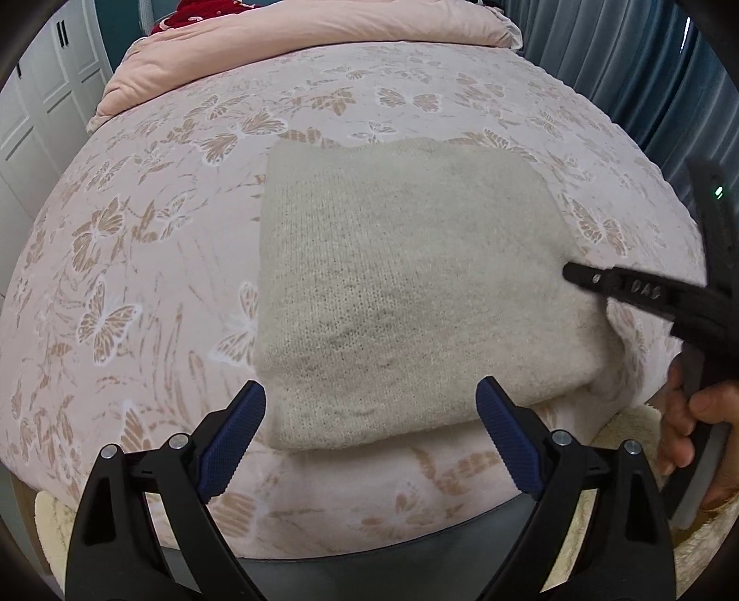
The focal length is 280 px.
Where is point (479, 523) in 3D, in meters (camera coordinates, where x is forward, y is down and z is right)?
(0.173, 0.189, 0.094)

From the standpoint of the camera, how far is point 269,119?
36.9 centimetres

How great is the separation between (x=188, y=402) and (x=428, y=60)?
0.919 meters

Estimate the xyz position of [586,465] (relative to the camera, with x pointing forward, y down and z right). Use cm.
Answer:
(5.1, 4.6, 6.0)

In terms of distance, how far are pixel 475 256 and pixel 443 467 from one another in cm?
14.7

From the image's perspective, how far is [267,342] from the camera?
0.154 m

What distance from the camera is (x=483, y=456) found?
172mm

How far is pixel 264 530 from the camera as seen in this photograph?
14.4 cm

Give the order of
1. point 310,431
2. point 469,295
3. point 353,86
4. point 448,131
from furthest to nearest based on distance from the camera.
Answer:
1. point 353,86
2. point 448,131
3. point 469,295
4. point 310,431

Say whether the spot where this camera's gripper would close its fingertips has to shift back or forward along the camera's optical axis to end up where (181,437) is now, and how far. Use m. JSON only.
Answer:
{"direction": "back", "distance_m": 0.064}

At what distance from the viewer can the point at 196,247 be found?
249mm

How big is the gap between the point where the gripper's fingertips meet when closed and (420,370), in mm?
36

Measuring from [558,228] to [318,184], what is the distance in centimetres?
20.9

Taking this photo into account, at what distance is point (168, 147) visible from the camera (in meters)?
0.354

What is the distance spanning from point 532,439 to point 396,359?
3.62 inches

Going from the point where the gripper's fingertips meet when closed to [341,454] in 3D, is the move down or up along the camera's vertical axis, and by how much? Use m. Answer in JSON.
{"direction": "down", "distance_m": 0.068}

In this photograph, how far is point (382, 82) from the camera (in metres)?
0.453

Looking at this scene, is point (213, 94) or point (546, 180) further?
point (213, 94)

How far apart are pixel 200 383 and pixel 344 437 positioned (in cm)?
12.5

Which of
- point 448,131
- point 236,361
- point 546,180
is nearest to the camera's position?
point 236,361

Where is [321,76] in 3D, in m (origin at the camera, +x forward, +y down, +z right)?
(0.471, -0.484, -0.104)

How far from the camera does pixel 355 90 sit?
42.6 cm

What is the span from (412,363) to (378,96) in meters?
0.472

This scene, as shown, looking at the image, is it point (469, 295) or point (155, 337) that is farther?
point (155, 337)

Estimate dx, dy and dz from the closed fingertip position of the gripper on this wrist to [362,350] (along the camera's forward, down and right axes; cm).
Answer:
(2.2, -0.8, -0.3)

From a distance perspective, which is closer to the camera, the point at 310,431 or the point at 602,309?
the point at 310,431

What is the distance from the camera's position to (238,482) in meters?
0.155
